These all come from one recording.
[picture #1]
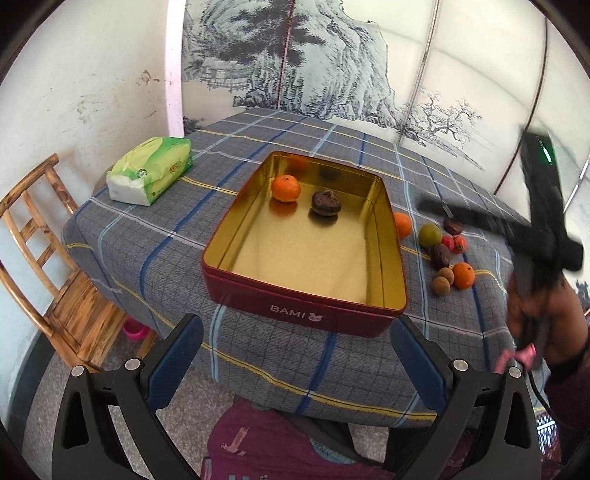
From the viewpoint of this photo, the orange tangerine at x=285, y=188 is 29.5 cm away.
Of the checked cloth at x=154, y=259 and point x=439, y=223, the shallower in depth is the checked cloth at x=154, y=259.
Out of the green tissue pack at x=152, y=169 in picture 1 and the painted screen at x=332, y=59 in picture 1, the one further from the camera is the painted screen.
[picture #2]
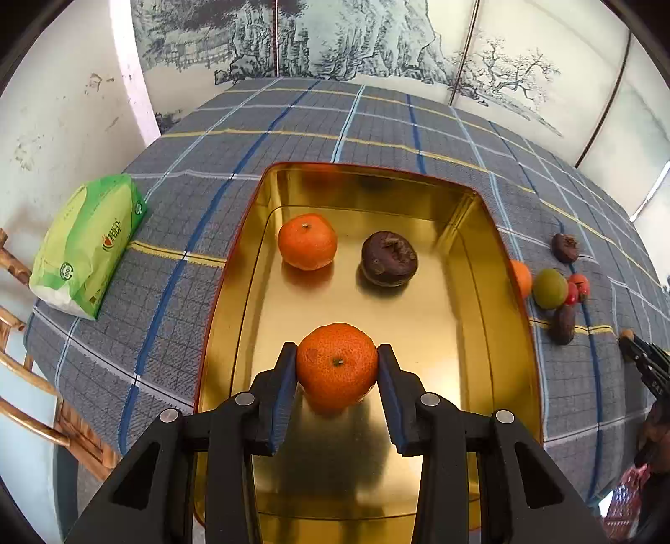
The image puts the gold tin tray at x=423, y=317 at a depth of 17.8 cm.
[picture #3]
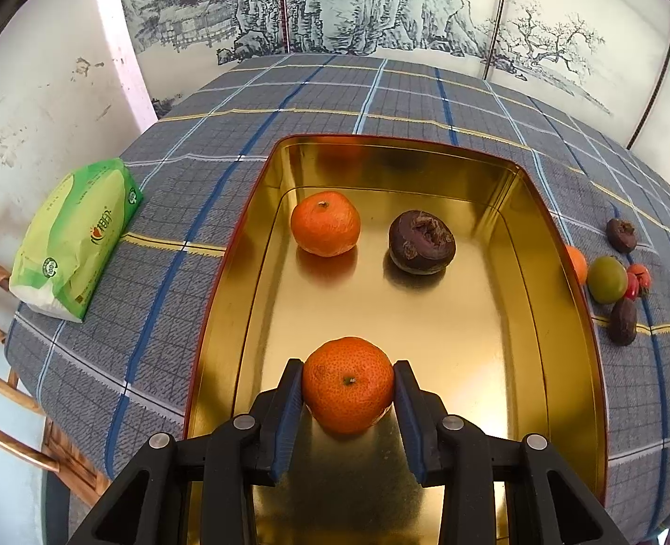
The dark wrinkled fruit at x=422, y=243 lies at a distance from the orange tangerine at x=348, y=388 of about 9.5 cm.
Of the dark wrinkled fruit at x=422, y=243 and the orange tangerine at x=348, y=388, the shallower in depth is the orange tangerine.
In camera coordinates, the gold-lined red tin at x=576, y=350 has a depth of 10.6 cm.
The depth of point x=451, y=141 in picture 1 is 65.5 cm.
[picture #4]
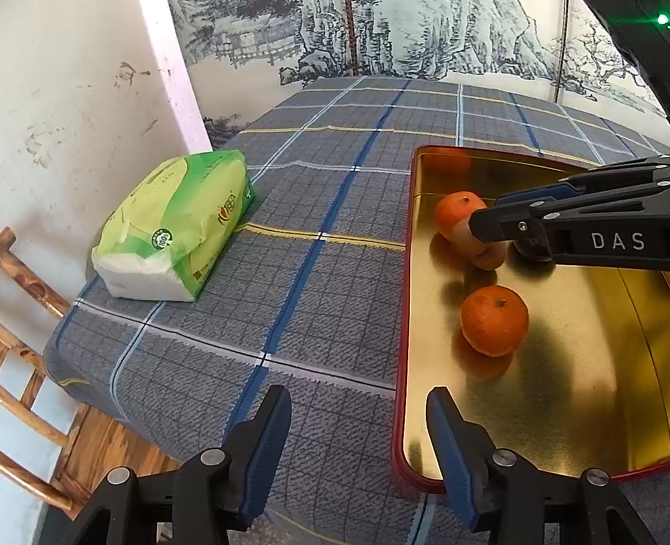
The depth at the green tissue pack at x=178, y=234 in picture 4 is 21.5 cm.
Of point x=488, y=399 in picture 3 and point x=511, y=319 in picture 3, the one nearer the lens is point x=488, y=399 in picture 3.
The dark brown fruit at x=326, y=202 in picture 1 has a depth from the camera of 29.5 cm.
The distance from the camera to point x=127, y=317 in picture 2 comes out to 15.6 cm.
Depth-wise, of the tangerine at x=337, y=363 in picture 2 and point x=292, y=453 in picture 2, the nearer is the tangerine at x=337, y=363 in picture 2.
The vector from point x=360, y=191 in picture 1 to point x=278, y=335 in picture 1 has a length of 26.2 cm.
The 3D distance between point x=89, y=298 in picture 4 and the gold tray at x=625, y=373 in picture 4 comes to 42.5 cm.
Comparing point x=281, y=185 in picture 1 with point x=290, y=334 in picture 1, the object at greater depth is point x=281, y=185 in picture 1.
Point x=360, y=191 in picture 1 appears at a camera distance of 35.0 cm.
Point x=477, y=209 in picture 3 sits 20.7 cm from the camera.
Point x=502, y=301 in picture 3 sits 16.4 cm from the camera.
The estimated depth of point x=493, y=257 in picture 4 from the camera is 19.7 cm.
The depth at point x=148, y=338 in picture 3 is 15.4 cm.
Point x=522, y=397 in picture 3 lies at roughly 12.9 cm from the camera.
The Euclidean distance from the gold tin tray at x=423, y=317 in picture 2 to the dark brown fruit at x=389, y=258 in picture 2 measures 5.0 cm.
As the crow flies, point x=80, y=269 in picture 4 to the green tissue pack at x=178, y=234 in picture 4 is 73.6 cm.
